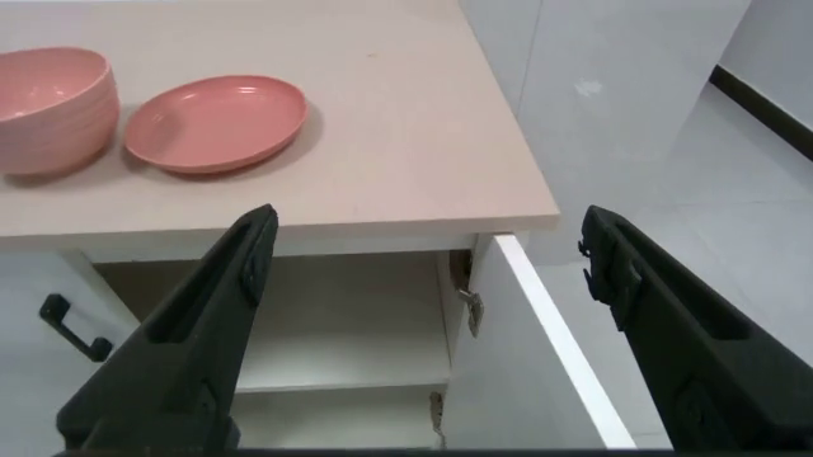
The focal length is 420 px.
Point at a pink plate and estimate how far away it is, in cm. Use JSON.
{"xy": [216, 125], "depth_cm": 41.7}
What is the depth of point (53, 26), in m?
0.634
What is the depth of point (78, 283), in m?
0.375
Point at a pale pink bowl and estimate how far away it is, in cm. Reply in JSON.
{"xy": [57, 83], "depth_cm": 39.3}
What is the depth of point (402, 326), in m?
0.648
